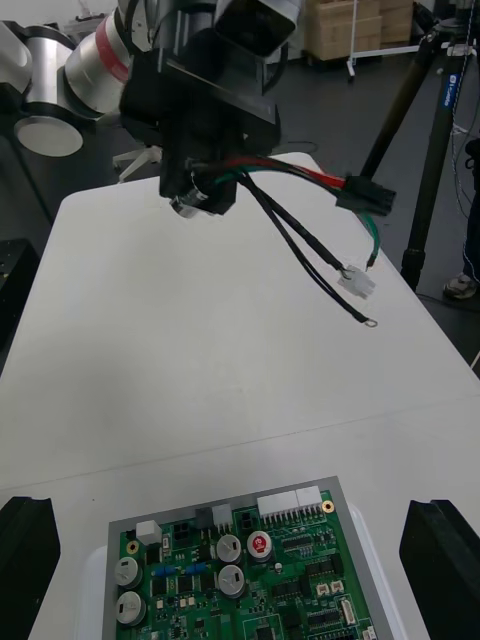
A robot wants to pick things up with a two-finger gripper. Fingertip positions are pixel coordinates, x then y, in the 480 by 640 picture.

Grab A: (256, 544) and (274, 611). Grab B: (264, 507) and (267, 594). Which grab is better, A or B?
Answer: B

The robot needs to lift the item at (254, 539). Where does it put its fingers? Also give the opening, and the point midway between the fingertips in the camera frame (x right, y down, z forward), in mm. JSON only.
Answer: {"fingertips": [[253, 519], [268, 580]], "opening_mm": 42, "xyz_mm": [19, 168, 288]}

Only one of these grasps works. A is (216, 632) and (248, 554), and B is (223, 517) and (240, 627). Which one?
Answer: B

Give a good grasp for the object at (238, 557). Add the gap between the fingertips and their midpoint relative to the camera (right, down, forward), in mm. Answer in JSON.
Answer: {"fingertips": [[225, 521], [239, 621]], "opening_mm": 64, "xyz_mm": [-2, 178, 281]}

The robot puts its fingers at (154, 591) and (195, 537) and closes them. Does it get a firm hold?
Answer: No

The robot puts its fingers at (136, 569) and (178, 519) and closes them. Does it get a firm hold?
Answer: No

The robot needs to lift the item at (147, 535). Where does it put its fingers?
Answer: [[149, 559], [153, 513]]

